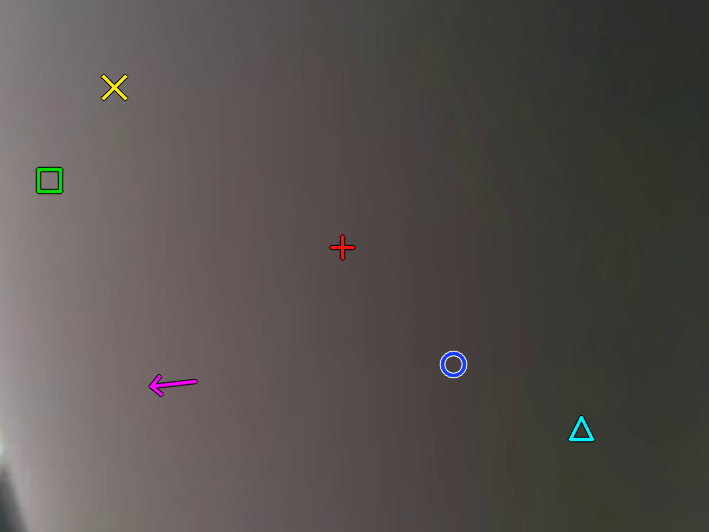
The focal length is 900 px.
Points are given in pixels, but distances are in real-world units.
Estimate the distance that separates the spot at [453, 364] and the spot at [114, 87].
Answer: 0.9 in
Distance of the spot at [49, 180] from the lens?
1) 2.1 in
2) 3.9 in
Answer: 1
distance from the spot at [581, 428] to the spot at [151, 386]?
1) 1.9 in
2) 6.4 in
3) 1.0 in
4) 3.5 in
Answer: 3
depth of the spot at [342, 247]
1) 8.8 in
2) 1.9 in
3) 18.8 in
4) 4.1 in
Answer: 2
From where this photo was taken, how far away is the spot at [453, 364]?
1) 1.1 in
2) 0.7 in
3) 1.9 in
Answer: 3
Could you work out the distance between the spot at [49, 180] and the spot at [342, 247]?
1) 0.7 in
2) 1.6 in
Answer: 1
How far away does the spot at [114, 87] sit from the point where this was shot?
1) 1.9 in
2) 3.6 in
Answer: 1
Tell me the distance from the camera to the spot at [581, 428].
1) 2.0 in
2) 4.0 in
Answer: 1
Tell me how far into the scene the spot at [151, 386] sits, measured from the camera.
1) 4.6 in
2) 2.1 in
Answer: 2
